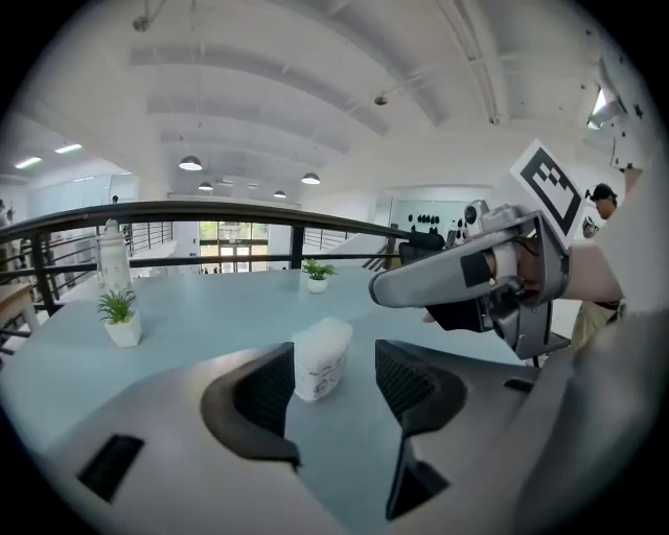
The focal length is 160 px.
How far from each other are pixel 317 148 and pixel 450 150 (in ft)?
12.17

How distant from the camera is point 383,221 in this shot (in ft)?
18.05

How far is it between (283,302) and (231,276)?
0.28 meters

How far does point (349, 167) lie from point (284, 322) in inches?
203.68

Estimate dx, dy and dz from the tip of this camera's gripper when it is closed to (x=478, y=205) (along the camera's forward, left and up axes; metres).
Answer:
(0.006, -0.130, 0.113)

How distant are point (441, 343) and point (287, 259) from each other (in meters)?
0.72

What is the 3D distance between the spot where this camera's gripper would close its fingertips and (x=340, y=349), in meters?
0.06

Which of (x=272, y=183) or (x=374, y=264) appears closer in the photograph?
(x=374, y=264)

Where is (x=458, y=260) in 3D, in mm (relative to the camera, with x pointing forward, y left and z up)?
(82, -75, 4)

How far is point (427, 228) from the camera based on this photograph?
4.68 m

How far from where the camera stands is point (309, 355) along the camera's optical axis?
138 millimetres

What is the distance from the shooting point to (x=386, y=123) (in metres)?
3.05

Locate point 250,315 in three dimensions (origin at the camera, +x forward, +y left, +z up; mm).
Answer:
(303, 180, -102)

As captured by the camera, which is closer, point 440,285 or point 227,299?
point 440,285

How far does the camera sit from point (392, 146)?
3262mm

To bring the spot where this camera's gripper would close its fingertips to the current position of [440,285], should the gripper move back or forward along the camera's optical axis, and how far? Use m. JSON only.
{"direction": "back", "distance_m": 0.023}

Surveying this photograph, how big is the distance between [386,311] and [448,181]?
342.9 centimetres

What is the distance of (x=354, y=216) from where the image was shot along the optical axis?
4684 mm

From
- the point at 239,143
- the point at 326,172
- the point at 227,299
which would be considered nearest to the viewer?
the point at 227,299

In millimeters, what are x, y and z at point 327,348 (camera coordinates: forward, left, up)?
(149, 8, -83)

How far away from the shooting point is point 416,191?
4187 millimetres

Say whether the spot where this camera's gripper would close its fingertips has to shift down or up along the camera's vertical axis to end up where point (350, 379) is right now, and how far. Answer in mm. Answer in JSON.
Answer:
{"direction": "down", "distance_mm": 100}

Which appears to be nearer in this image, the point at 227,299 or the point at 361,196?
the point at 227,299

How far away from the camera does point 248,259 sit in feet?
2.21

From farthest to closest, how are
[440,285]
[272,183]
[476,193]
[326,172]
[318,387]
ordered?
[272,183] > [326,172] > [476,193] > [318,387] > [440,285]

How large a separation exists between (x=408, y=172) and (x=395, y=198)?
2.18 m

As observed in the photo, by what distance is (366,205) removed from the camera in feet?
14.15
